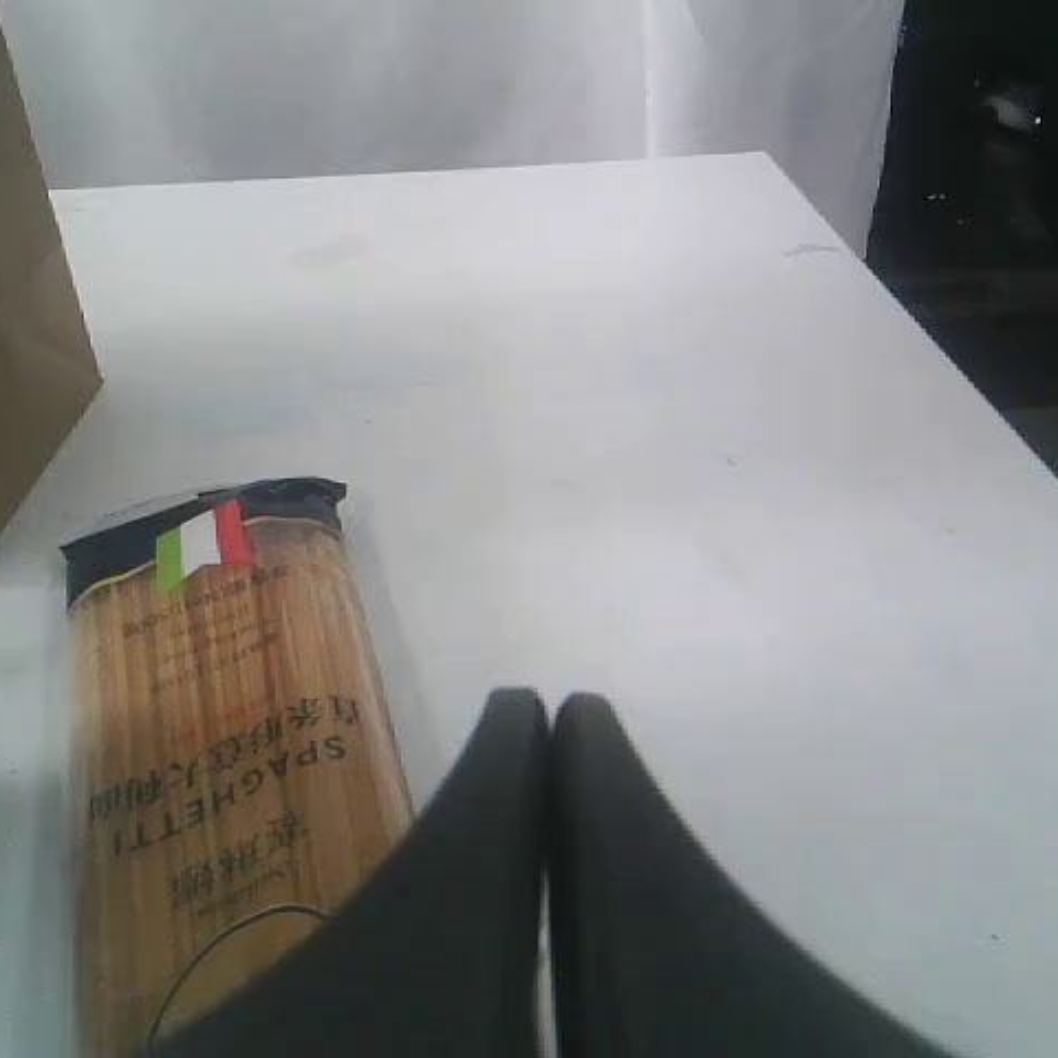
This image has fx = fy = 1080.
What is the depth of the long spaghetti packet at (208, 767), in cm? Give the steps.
True size ≈ 9.0 cm
Edge pixels: (76, 772), (397, 762)
Apparent size = √((397 - 76)² + (772 - 762)²) = 321 px
Depth = focal length · true size / apparent size = 1080 · 9.0 / 321 = 30.3 cm
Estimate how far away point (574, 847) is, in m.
0.086
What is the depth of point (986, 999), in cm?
25.8
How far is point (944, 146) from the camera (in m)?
2.373
